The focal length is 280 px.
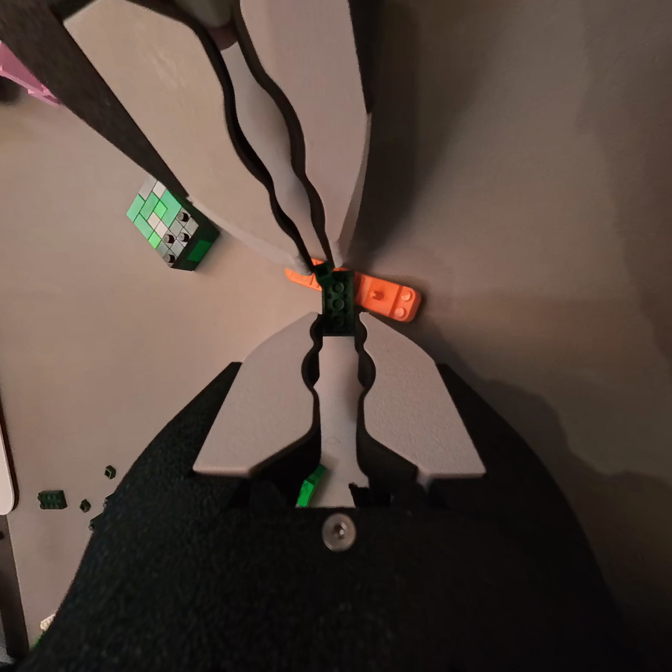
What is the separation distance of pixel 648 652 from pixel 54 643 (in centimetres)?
21.7

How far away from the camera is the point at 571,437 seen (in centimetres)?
12.5

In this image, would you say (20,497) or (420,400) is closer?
(420,400)

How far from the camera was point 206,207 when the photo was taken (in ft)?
0.309

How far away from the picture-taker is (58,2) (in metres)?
0.062

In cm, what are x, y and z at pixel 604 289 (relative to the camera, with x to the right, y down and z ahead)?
(11.1, -1.9, 11.6)

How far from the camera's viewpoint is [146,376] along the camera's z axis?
0.677 feet

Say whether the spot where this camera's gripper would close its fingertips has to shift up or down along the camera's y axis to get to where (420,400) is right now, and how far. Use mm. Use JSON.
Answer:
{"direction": "down", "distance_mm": 28}

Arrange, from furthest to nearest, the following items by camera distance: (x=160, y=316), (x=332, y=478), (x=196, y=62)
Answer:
1. (x=160, y=316)
2. (x=332, y=478)
3. (x=196, y=62)

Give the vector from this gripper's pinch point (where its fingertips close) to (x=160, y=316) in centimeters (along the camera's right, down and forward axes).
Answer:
(-12.3, -0.5, 5.2)

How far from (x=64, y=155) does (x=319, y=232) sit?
23.8 centimetres

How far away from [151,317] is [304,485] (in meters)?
0.154

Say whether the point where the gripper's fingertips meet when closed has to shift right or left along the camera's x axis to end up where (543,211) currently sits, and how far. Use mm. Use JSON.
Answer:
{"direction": "right", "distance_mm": 88}

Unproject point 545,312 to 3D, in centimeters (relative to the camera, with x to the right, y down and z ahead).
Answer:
(9.2, -1.0, 12.4)

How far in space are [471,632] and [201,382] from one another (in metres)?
0.187

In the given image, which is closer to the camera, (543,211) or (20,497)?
(543,211)

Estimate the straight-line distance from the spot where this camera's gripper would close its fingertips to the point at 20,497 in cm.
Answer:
37.9

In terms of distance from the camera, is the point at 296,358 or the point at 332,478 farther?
the point at 332,478

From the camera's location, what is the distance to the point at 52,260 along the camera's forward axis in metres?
0.227

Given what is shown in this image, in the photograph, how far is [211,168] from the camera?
0.088 meters

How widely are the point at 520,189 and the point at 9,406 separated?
1.430 ft

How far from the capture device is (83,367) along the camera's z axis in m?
0.228

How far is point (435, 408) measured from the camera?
7.9cm

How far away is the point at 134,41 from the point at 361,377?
0.364 ft

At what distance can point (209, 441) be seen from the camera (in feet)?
0.227

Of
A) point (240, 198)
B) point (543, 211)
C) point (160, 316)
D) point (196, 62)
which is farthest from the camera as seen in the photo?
point (160, 316)

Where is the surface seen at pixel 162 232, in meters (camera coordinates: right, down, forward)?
(-0.103, -0.061, 0.167)
